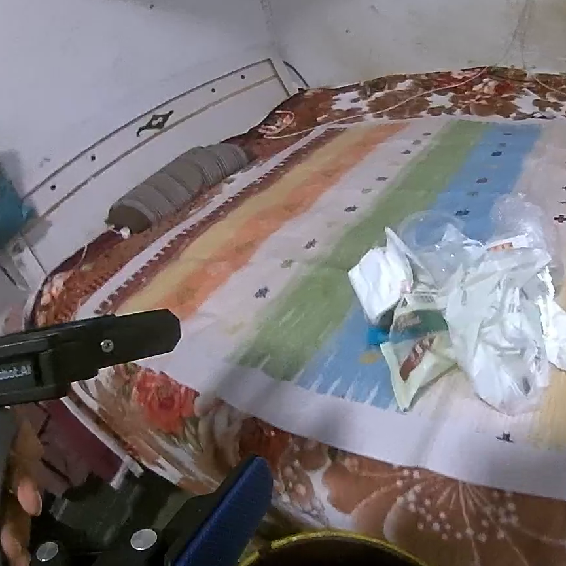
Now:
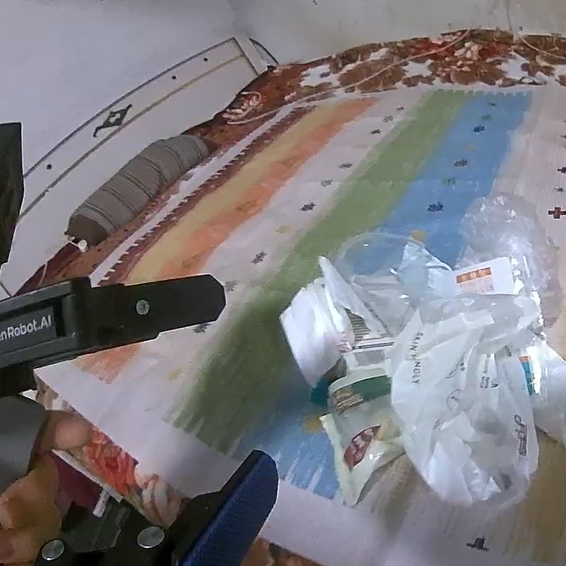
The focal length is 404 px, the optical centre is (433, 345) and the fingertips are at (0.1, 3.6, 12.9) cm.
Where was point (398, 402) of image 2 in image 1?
[451, 316]
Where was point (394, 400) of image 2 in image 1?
[448, 315]
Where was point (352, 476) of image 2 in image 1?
[406, 384]
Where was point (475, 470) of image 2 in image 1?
[504, 374]
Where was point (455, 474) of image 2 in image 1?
[490, 372]
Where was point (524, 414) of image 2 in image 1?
[539, 341]
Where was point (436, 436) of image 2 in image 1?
[478, 339]
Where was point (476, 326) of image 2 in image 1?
[505, 269]
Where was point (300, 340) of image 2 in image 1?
[366, 288]
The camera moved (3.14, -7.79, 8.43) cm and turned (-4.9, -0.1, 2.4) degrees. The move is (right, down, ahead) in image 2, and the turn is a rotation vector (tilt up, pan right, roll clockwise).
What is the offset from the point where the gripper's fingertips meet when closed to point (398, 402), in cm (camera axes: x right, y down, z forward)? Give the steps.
Match in image 1: (451, 316)
Lens distortion: small
Corrected for the turn = (451, 316) rotated by (4.9, 0.1, -2.4) degrees = (450, 280)
Parallax in y = 280 - 402 = -122 px
Pixels from centre = 280 - 345 = -65 px
Depth = (focal length × move down - pixels from centre × move ahead) / parallax = (404 × (-7.79) - (-65) × 8.43) / (-122) = (-3147.16 - (-547.95)) / (-122) = -2599.21 / (-122) = 21.3 cm
Right of the camera = (x - centre x) × depth / focal length = (398 - 433) × 21.3 / 404 = -1.8 cm
Down from the camera = (y - centre y) × depth / focal length = (402 - 345) × 21.3 / 404 = 3.0 cm
From the fingertips = (right, down, depth) - fingertips = (-1.8, 3.0, 21.3) - (0.1, 3.6, 12.9) = (-1.9, -0.6, 8.4) cm
Would closing now pinch that exact spot? no
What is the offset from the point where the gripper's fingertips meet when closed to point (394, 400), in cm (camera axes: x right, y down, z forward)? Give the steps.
Match in image 1: (448, 315)
Lens distortion: small
Corrected for the turn = (448, 315) rotated by (4.9, 0.1, -2.4) degrees = (447, 279)
Parallax in y = 279 - 400 = -121 px
Pixels from centre = 279 - 345 = -66 px
Depth = (focal length × move down - pixels from centre × move ahead) / parallax = (404 × (-7.79) - (-66) × 8.43) / (-121) = (-3147.16 - (-556.38)) / (-121) = -2590.78 / (-121) = 21.4 cm
Right of the camera = (x - centre x) × depth / focal length = (394 - 433) × 21.4 / 404 = -2.1 cm
Down from the camera = (y - centre y) × depth / focal length = (400 - 345) × 21.4 / 404 = 2.9 cm
From the fingertips = (right, down, depth) - fingertips = (-2.1, 2.9, 21.4) - (0.1, 3.6, 12.9) = (-2.2, -0.7, 8.5) cm
Would closing now pinch that exact spot? no
